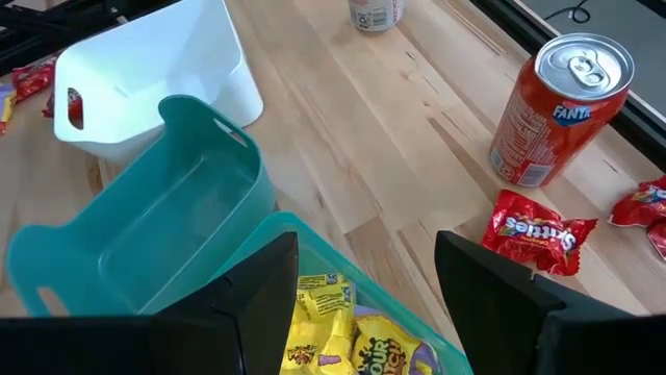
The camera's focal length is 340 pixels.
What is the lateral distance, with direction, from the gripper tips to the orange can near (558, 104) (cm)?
13 right

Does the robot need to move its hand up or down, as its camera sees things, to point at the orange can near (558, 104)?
up

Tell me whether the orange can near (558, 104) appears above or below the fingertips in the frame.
above

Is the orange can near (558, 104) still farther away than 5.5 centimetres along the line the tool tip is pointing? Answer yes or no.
yes

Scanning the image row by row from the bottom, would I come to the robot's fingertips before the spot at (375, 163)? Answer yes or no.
yes

